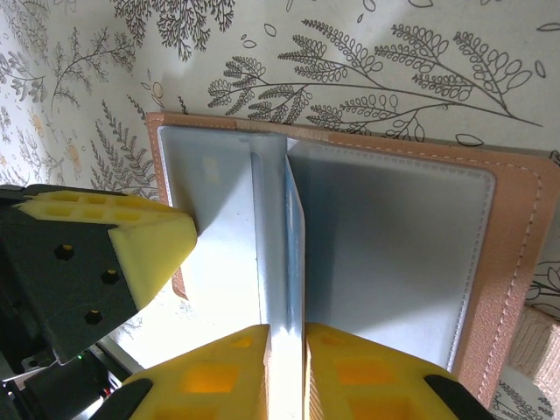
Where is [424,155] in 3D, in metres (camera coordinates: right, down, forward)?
(0.039, -0.015, 0.094)

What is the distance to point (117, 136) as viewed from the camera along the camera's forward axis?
0.645ft

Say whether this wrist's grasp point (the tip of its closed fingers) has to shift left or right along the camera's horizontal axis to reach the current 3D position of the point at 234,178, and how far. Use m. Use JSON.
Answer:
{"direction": "left", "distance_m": 0.019}

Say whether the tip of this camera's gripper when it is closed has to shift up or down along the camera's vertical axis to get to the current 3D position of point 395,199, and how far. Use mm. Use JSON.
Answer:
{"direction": "up", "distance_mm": 38}

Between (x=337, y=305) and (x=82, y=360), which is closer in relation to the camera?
(x=337, y=305)

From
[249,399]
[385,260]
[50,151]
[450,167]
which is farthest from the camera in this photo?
[50,151]

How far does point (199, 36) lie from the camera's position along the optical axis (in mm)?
132

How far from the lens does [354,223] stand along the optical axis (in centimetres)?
11.2

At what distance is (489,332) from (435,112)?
0.065m

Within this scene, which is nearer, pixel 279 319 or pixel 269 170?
pixel 269 170

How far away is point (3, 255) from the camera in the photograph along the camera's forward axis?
11.3cm

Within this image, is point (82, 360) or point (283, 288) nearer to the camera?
point (283, 288)

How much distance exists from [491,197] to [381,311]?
0.174 feet

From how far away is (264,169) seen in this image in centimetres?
12.1

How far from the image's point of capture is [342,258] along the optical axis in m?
0.120

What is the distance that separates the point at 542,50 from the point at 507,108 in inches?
0.51

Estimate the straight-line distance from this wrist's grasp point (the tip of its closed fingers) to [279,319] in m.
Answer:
0.053

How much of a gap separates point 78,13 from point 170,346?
0.731 feet

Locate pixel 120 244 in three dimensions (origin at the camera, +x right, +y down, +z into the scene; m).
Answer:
(-0.058, 0.012, 0.122)

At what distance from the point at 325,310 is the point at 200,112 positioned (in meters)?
0.097

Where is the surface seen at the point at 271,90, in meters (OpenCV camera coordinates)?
(-0.004, -0.042, 0.120)

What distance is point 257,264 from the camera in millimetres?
142

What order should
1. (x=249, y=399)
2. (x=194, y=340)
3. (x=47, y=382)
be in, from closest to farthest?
(x=249, y=399) → (x=194, y=340) → (x=47, y=382)

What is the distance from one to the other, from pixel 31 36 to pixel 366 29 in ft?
0.784

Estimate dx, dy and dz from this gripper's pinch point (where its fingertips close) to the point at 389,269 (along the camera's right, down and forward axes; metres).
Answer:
(0.033, -0.016, 0.017)

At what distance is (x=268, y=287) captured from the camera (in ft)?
0.462

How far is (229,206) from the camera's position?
139mm
